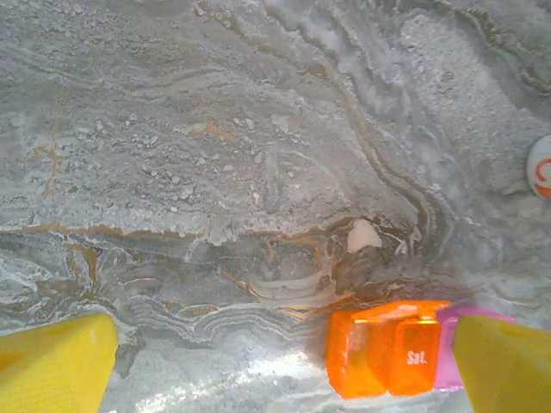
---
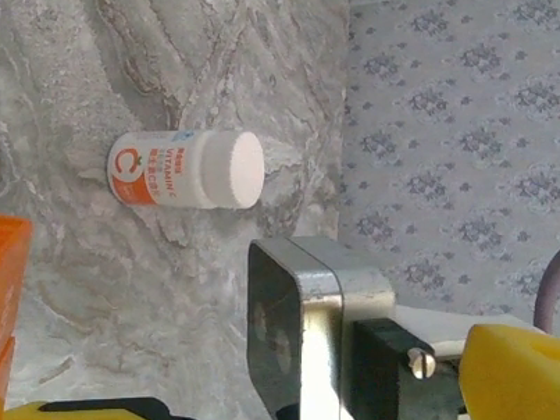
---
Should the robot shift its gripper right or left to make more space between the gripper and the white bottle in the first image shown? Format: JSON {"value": "left"}
